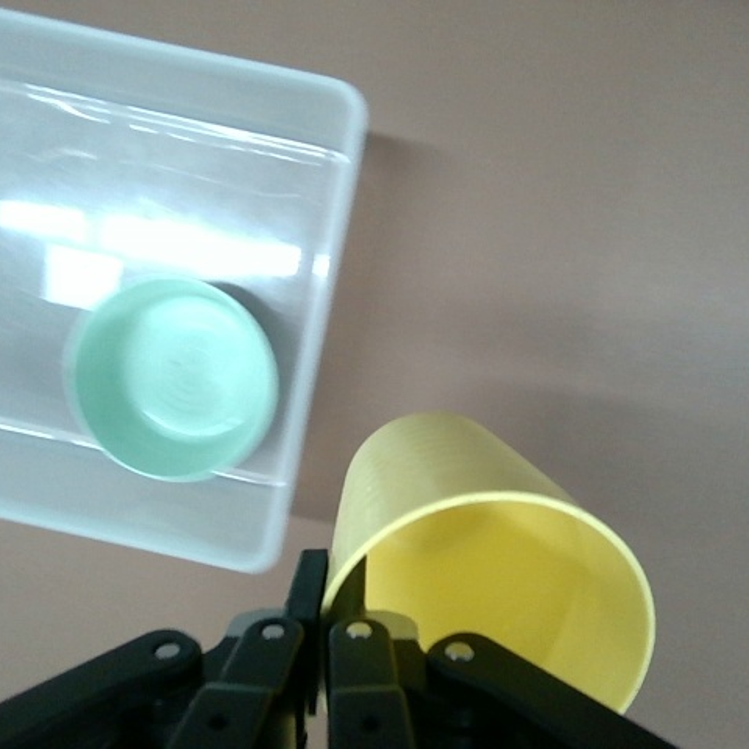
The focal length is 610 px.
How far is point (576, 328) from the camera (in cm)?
38.1
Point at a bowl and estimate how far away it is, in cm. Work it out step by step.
Location: (173, 378)
Edges: (114, 295), (234, 466)
Size in the image = √((234 − 114)² + (466 − 295)²) = 209 px
True size ≈ 12.6 cm
Depth = focal length × true size / size in the image = 610 × 12.6 / 209 = 36.8 cm
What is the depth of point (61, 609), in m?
0.420
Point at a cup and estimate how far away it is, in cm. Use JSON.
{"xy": [487, 570], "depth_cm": 21.3}
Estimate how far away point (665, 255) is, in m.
0.373
